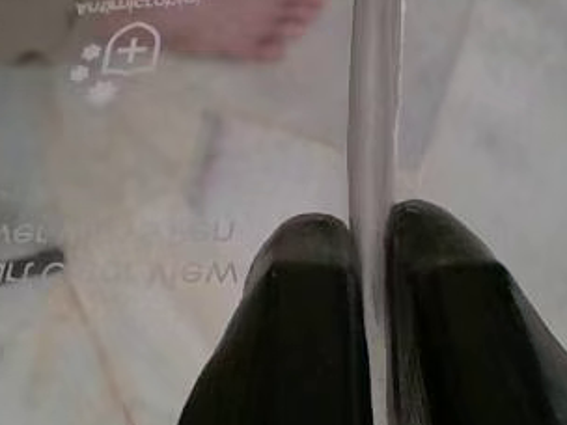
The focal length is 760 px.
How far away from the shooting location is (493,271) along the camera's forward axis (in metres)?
0.076

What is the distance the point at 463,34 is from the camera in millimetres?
624

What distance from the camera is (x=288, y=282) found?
0.075 m

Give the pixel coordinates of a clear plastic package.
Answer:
(81,150)

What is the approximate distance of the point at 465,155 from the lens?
0.624 m

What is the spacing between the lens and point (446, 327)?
0.222ft

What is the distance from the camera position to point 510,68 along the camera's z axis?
2.024 ft
